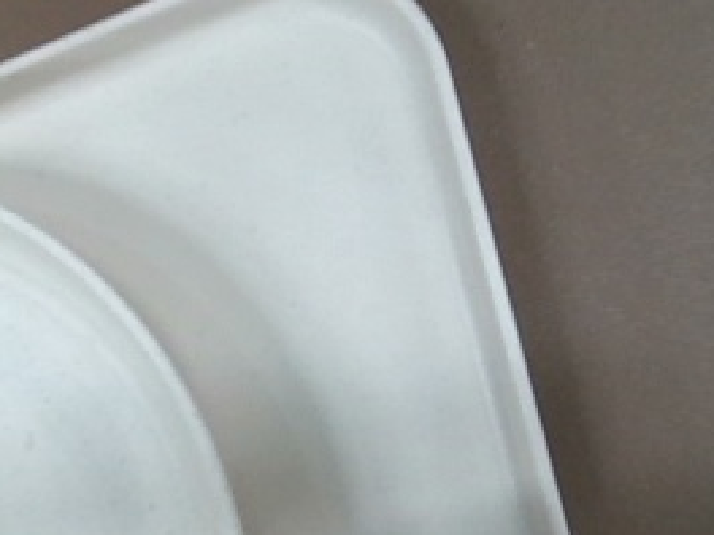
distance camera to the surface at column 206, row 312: 23.2 cm
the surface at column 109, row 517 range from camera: 23.2 cm
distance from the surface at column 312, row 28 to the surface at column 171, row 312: 6.8 cm
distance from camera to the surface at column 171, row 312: 23.4 cm
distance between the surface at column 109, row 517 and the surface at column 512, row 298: 10.2 cm
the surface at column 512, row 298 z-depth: 22.6 cm
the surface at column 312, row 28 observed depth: 23.1 cm
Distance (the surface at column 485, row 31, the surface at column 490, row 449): 8.7 cm
